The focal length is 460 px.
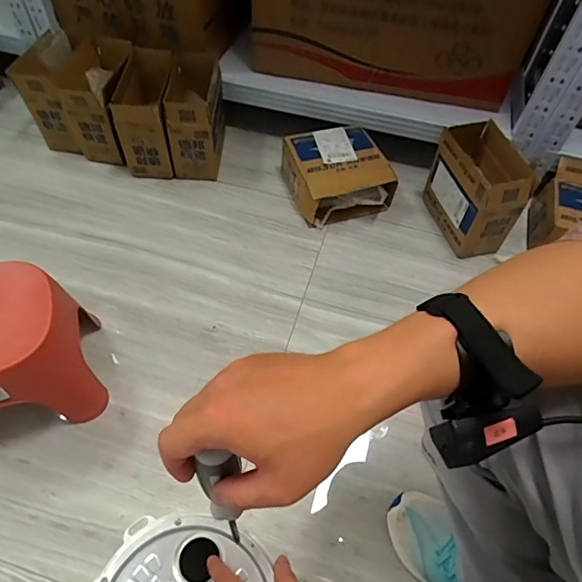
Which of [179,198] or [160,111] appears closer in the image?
[160,111]

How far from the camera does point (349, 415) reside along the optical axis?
270 millimetres

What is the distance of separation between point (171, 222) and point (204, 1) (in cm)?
49.7

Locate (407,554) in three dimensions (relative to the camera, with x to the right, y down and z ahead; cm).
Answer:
(15.9, 35.9, 62.0)

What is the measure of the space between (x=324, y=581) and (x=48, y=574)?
1.234ft

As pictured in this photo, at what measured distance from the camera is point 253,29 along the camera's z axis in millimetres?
1074

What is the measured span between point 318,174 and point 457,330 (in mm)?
735

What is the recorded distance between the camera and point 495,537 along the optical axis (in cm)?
44.2

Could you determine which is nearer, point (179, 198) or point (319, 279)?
point (319, 279)

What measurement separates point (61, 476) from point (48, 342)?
0.22m

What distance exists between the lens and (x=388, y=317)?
2.907ft

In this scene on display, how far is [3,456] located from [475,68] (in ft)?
3.90

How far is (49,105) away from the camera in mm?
1027

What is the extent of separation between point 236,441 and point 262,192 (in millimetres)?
893

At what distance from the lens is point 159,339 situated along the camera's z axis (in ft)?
2.74

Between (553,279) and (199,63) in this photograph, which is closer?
(553,279)

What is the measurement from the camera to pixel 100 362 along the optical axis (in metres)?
0.79

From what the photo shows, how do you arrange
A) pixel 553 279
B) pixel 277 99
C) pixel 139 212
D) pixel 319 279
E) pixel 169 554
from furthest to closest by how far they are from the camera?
1. pixel 277 99
2. pixel 139 212
3. pixel 319 279
4. pixel 169 554
5. pixel 553 279

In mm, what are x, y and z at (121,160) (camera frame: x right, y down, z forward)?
(-409, -316, 1102)

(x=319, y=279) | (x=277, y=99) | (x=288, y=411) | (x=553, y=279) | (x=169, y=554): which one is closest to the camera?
(x=288, y=411)

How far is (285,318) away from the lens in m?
0.87

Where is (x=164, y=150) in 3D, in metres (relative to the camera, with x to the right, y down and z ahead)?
(-0.286, -0.318, 1.032)

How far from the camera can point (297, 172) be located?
1.01m
